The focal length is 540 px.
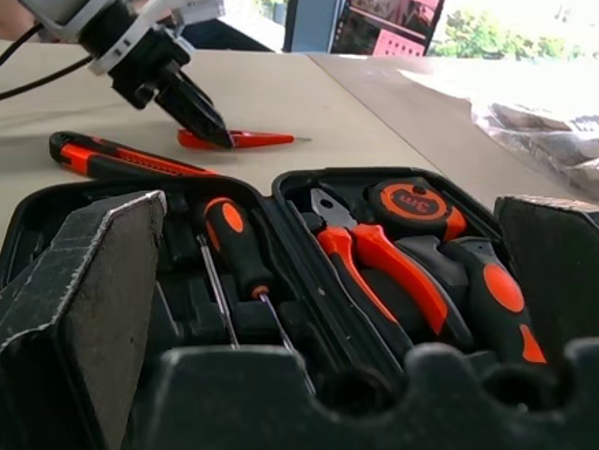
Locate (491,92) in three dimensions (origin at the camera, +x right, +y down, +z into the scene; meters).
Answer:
(0.242, -0.168, 0.677)

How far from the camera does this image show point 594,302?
74mm

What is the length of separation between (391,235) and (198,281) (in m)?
0.13

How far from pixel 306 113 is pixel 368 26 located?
25.46 inches

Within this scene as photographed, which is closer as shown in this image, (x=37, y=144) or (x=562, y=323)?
(x=562, y=323)

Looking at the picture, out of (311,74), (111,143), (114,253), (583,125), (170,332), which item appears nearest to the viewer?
(114,253)

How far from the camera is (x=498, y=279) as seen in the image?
0.982 ft

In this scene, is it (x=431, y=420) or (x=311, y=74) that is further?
(x=311, y=74)

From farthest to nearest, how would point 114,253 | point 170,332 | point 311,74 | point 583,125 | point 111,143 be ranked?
point 311,74 > point 583,125 > point 111,143 > point 170,332 > point 114,253

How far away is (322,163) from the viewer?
456 mm

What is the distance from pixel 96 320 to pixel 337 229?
258mm

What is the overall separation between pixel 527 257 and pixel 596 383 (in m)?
0.05

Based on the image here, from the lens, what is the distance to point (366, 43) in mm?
1114

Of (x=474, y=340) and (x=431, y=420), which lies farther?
(x=474, y=340)

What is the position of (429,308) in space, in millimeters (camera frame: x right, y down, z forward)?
(67, 42, 283)

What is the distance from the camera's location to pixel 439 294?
0.938 ft

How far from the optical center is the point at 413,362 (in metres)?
0.06

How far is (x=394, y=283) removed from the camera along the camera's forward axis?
0.30 meters

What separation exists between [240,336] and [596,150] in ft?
1.36

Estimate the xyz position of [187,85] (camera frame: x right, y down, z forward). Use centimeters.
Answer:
(-8.6, -10.7, 40.8)

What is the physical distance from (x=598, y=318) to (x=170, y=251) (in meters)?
0.25

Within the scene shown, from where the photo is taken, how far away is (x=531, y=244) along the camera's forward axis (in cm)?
9.4

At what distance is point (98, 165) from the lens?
1.198 ft
